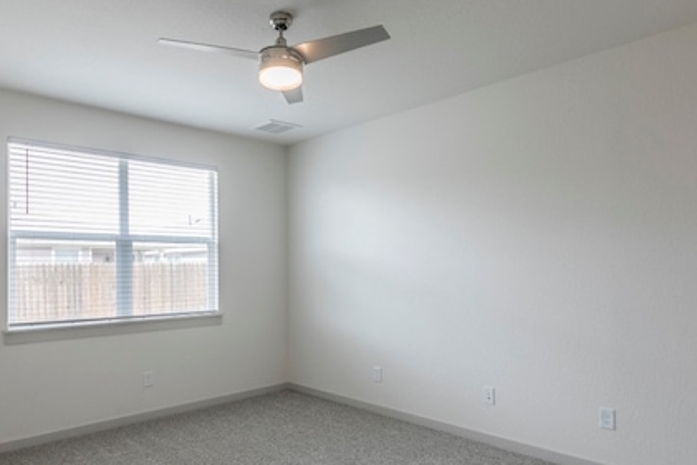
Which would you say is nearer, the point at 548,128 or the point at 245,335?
the point at 548,128

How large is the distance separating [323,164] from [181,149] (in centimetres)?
134

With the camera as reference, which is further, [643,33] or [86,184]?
[86,184]

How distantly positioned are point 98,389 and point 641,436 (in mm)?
3804

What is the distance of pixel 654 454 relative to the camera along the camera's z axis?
304 centimetres

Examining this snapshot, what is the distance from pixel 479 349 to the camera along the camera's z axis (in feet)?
12.7

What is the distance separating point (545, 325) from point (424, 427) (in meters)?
1.31

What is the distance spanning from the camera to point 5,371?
11.8 ft

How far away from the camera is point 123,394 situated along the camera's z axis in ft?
13.7

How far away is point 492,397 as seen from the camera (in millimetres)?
3777

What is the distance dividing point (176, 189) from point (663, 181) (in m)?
3.73

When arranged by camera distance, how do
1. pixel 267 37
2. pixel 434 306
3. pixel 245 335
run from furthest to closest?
pixel 245 335
pixel 434 306
pixel 267 37

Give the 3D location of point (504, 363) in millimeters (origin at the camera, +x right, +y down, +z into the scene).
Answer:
(1089, 926, 3732)

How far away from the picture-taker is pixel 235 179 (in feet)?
16.8

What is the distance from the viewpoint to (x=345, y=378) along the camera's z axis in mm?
4852

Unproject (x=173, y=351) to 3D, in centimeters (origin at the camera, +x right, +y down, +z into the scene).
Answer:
(-155, 105, 453)

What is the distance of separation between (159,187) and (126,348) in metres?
1.41

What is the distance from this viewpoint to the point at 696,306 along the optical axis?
2937 millimetres

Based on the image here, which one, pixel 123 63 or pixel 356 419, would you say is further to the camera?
pixel 356 419

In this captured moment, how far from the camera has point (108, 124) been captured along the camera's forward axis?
4.24 metres

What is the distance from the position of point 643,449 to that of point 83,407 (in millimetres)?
3865

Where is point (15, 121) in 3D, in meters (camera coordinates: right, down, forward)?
(-2.42, -0.80, 3.75)

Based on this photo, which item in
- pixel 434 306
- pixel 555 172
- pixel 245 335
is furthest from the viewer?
pixel 245 335
